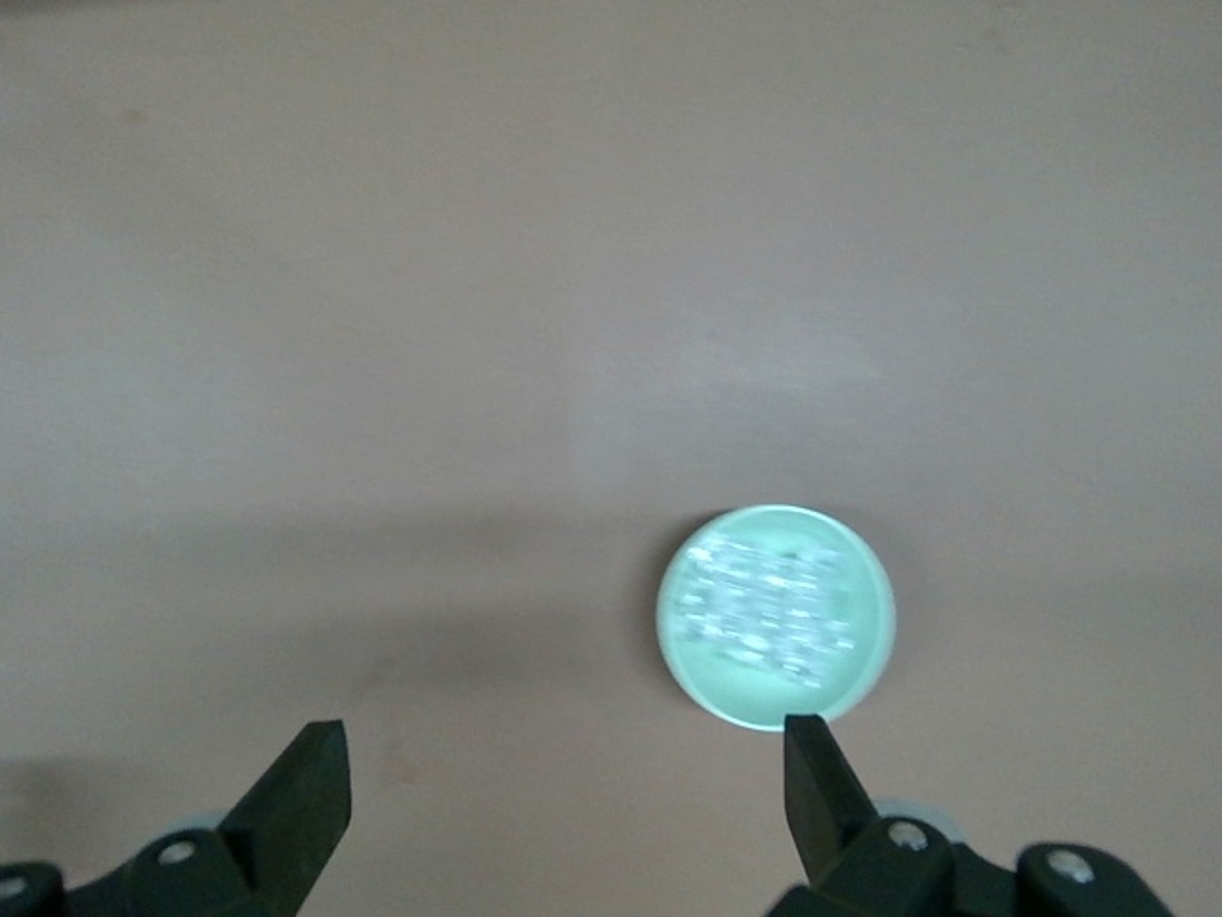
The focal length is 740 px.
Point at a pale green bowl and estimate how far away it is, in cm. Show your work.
Location: (753, 696)
Edge pixels: (657, 618), (894, 618)
Span in pixels = 894 - 657 = 237 px
Physical span ≈ 14.0 cm
Distance = focal length * physical span / span in pixels = 740 * 14.0 / 237 = 43.7 cm
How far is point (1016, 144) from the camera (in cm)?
47.9
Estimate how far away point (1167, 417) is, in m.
0.48
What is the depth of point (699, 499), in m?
0.49
